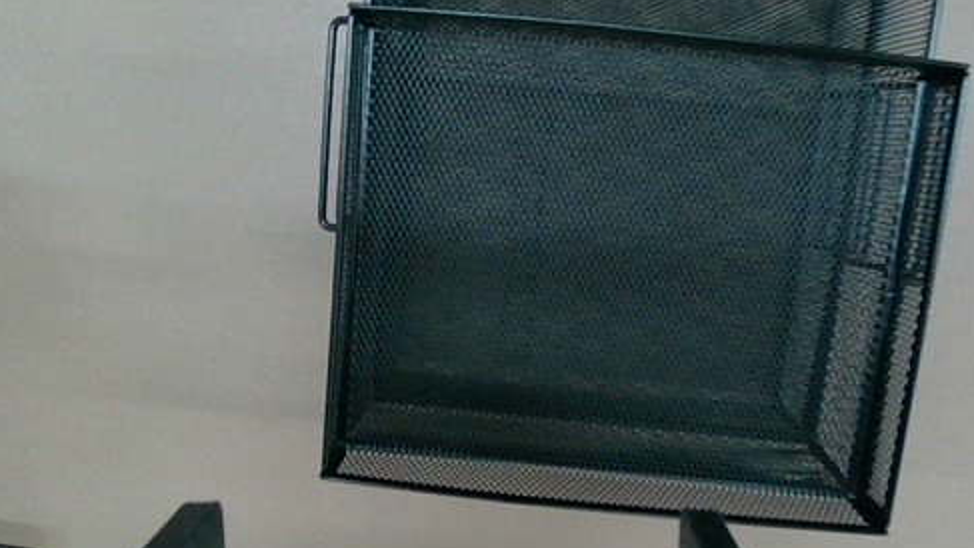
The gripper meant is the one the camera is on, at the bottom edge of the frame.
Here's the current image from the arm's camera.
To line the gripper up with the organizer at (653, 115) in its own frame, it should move 0.10 metres right and 0.10 metres up.
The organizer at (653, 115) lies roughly 0.33 metres from the fingertips.
